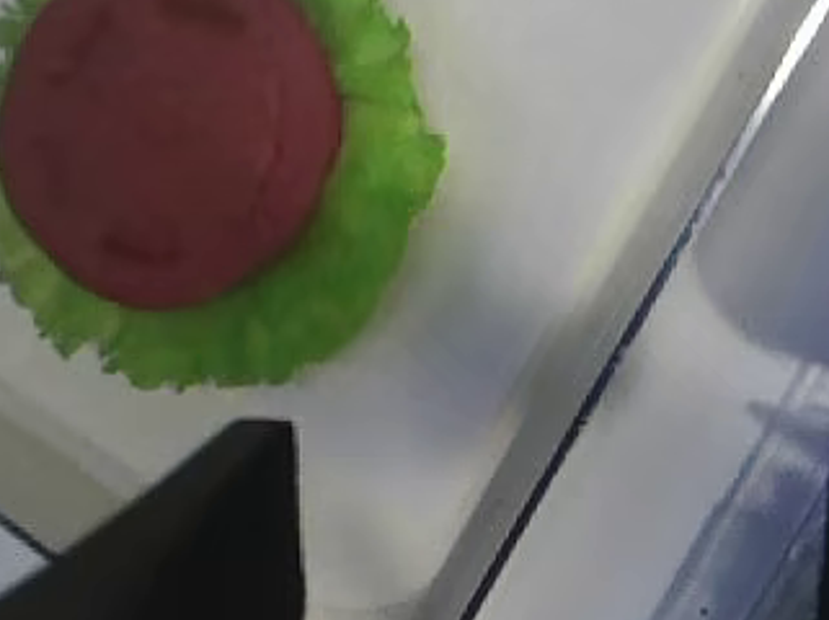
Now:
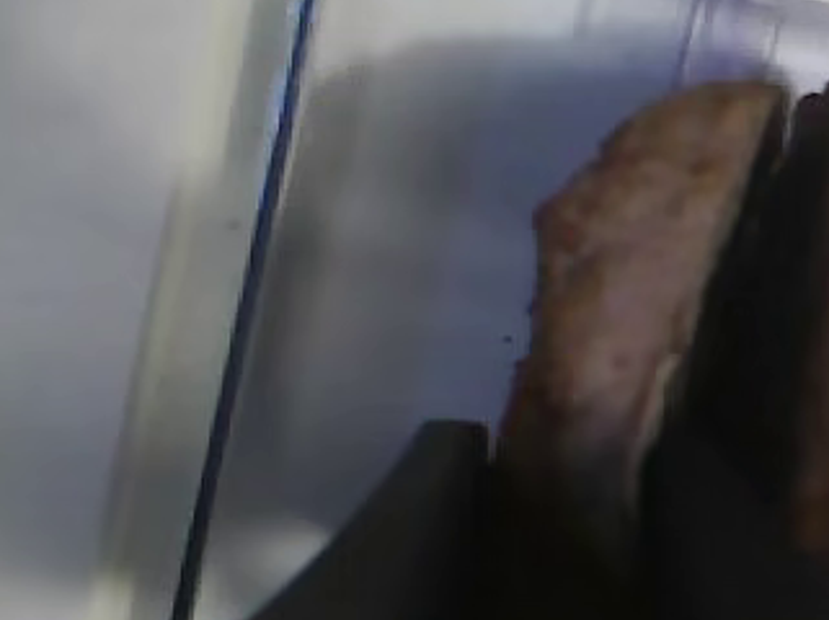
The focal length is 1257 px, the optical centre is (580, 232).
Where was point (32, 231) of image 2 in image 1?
[610, 48]
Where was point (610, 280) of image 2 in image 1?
out of view
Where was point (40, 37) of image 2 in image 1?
out of view
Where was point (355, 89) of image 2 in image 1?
out of view
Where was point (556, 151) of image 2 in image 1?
out of view
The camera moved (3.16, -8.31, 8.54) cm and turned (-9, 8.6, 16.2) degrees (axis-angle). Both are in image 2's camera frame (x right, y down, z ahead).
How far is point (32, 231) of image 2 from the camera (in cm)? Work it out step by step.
Match in image 1: (610, 48)
Lens distortion: small
Corrected for the turn = (610, 48) rotated by (9, -8.6, -16.2) degrees = (336, -135)
Parallax in y = -135 - 231 = -366 px
Pixels from centre = -135 - 232 = -367 px
Depth = (focal length * move down - pixels from centre * move ahead) / parallax = (1257 * (-8.31) - (-367) * 8.54) / (-366) = (-10445.67 - (-3134.18)) / (-366) = -7311.49 / (-366) = 20.0 cm
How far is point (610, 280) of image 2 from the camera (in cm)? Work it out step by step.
Match in image 1: out of view, so can't triangulate
Depth by eye: about 11.2 cm
